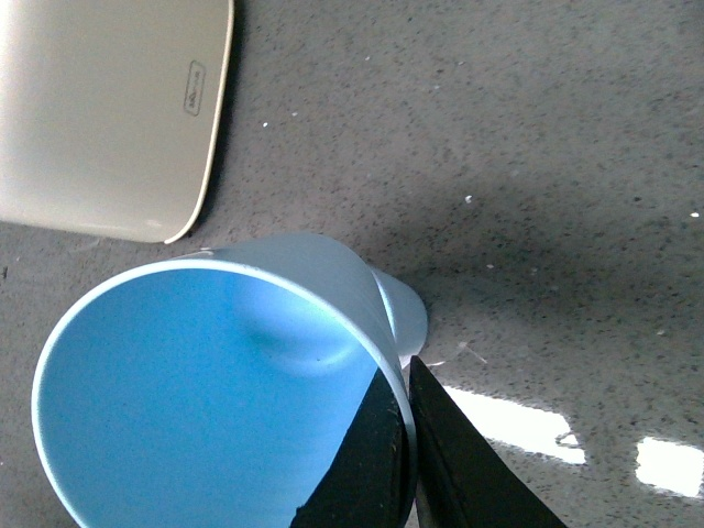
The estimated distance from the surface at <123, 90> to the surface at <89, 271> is 226 millimeters.
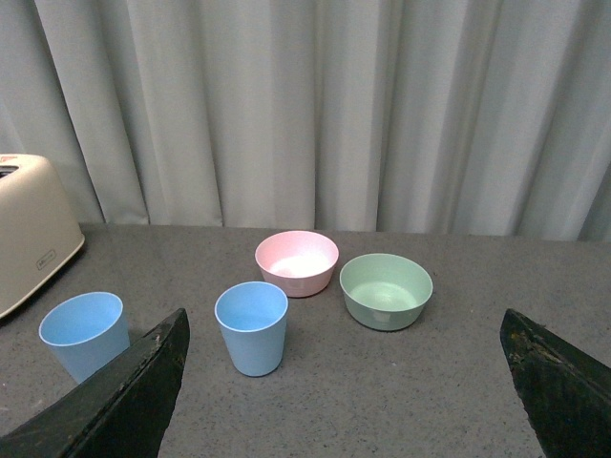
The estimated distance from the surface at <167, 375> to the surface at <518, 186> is 698 millimeters.
